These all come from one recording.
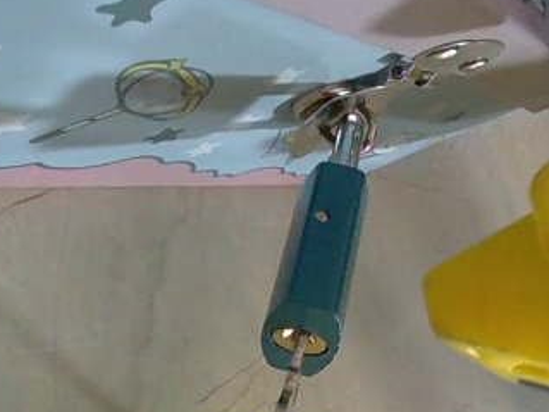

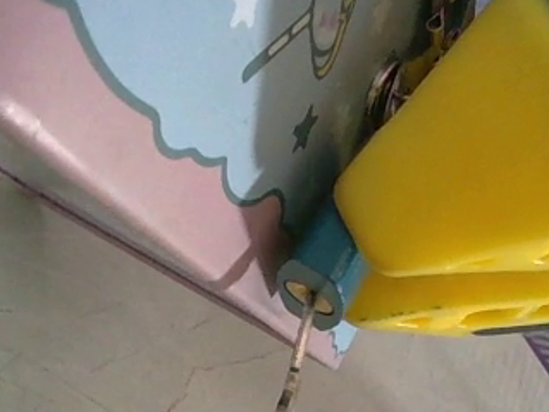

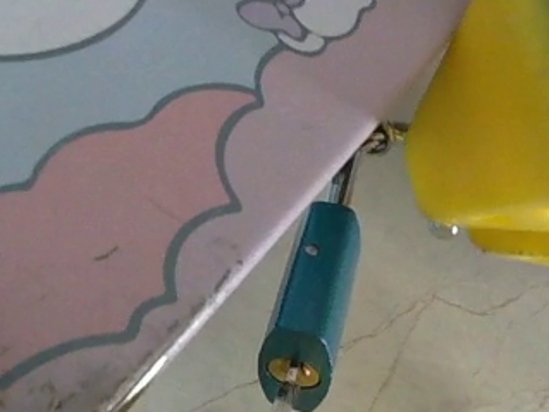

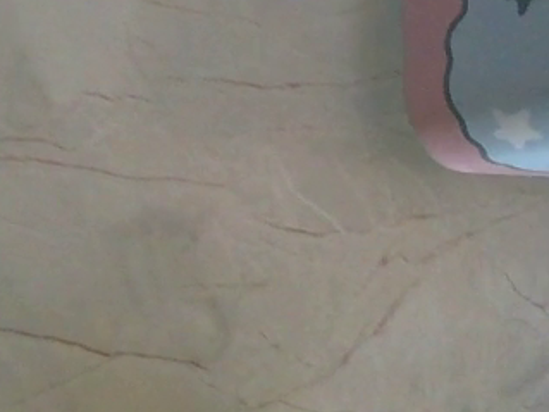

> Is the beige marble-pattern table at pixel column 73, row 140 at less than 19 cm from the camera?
yes
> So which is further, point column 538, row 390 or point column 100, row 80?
It would be point column 538, row 390.
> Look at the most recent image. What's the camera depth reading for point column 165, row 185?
It's about 9.5 cm away.
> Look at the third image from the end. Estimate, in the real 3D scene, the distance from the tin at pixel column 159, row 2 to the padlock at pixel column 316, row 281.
4.6 cm or so.
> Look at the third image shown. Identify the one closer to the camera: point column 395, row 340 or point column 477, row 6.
Point column 477, row 6, by the look of it.
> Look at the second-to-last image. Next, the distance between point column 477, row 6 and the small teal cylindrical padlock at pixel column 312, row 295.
4.4 cm or so.
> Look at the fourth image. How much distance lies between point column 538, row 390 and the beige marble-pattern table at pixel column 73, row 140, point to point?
Roughly 11.6 cm.
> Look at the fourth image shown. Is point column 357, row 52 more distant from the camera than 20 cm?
no
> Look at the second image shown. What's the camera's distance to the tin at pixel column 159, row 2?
It's roughly 6.0 cm from the lens.
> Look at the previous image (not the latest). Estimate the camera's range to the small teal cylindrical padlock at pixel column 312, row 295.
I'd say 9.6 cm.
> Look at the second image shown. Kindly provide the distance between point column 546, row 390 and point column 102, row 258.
Roughly 45.0 cm in a straight line.
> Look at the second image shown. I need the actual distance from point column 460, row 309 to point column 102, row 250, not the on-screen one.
About 16.8 cm, straight-line.
